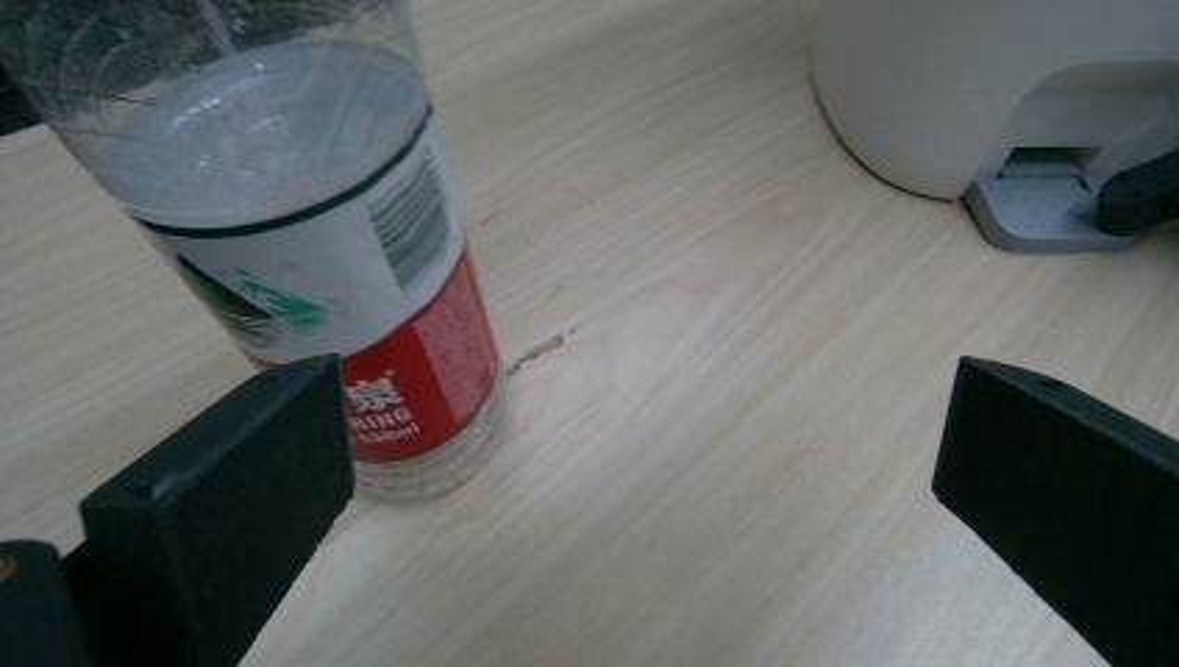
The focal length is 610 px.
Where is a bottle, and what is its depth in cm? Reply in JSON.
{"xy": [240, 109], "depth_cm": 9.2}
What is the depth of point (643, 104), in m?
0.36
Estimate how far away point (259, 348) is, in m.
0.13
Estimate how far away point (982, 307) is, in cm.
25.4
